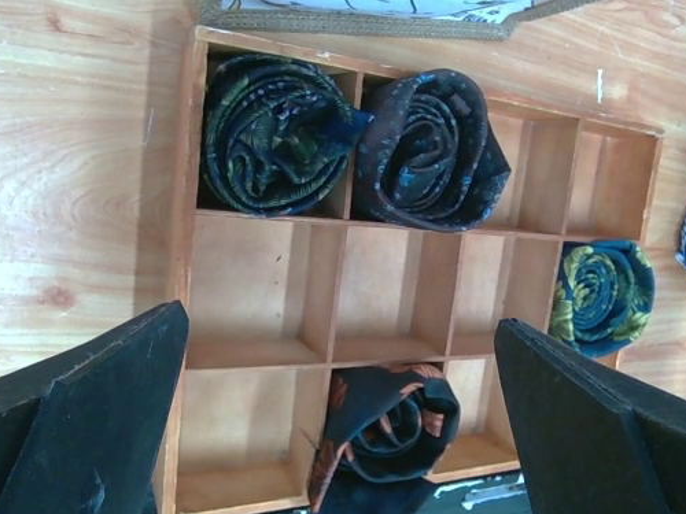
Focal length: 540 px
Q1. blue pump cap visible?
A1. No

Q2. Point to any tray, then give the depth in inches.
A2. (258, 288), 13 in

